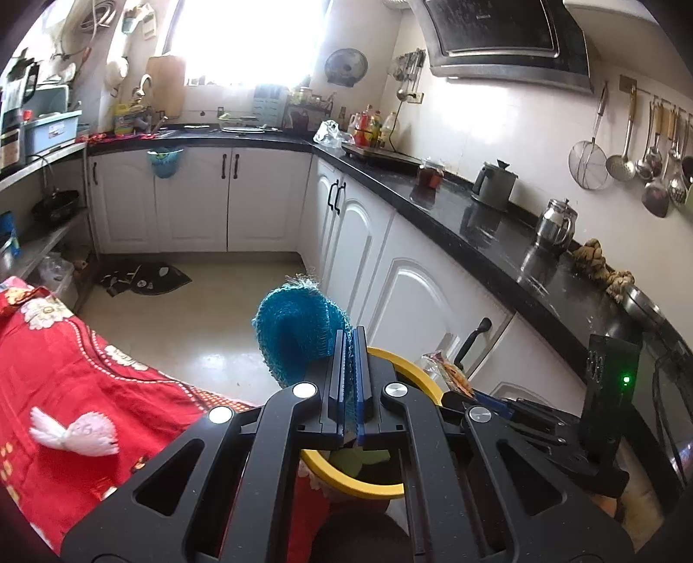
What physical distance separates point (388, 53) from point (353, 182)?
1478 mm

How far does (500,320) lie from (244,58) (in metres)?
2.000

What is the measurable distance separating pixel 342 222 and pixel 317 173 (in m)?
0.415

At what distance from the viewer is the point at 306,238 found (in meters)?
1.405

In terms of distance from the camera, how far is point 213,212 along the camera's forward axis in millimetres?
1257

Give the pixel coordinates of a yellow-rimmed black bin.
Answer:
(409,364)

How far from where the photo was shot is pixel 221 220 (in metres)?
1.301

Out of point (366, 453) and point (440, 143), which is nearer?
point (366, 453)

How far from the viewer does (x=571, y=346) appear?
236mm

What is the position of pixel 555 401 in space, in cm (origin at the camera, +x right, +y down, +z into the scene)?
(29.6, 17.8, 25.8)

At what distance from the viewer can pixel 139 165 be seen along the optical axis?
37.05 inches

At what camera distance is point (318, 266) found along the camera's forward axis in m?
1.242

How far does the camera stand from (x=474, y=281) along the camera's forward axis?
419mm

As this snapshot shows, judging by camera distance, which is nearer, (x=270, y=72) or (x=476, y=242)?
(x=476, y=242)

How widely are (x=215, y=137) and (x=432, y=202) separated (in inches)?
42.06

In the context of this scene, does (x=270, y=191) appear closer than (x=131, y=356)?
No

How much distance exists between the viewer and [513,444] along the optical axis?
0.169 ft

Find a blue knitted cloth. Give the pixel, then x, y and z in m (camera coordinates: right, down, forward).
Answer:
(299,334), at (-0.022, 0.028, 0.123)

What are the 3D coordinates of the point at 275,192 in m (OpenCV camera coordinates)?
(-0.371, -0.436, 1.321)
